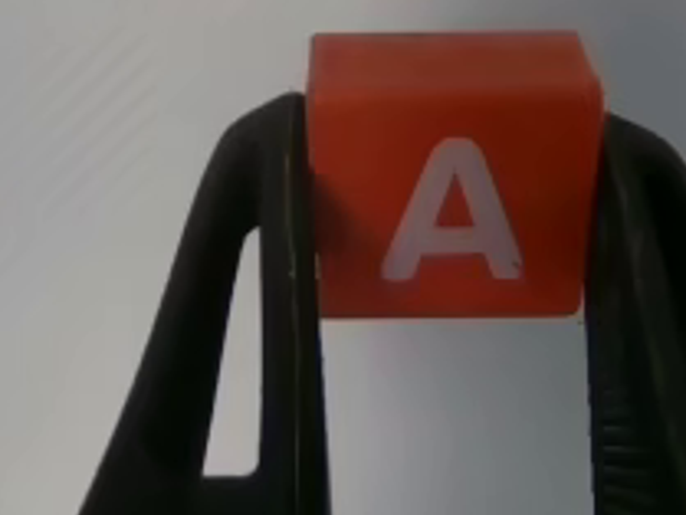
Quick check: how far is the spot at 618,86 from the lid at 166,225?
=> This photo doesn't show any lid.
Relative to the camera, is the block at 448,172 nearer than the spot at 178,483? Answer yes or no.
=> no
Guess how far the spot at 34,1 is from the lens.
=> 235 mm
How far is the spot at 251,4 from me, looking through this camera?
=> 235 mm
